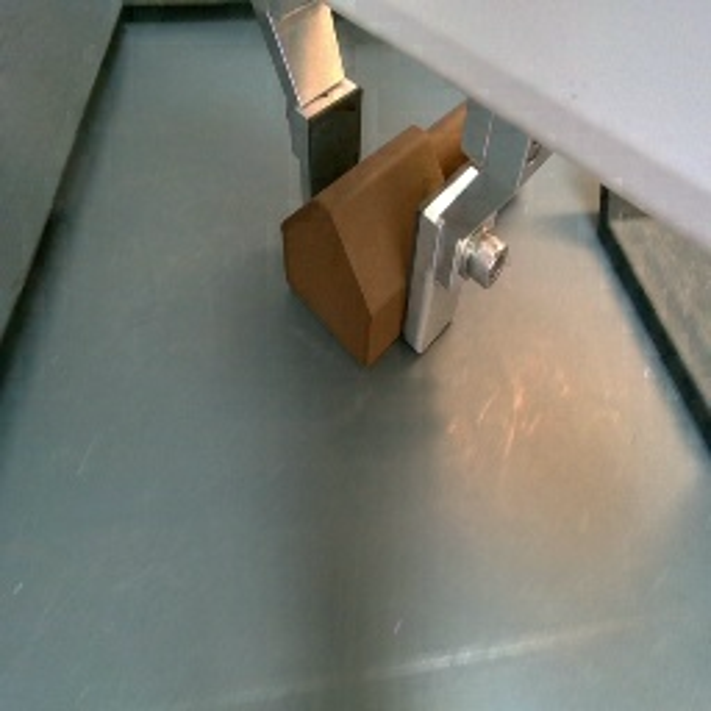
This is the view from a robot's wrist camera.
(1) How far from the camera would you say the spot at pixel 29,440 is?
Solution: about 12.0 cm
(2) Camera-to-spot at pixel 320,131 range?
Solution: about 13.7 cm
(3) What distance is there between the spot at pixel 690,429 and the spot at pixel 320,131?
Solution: about 13.2 cm
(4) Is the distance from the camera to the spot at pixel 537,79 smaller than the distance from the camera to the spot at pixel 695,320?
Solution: yes
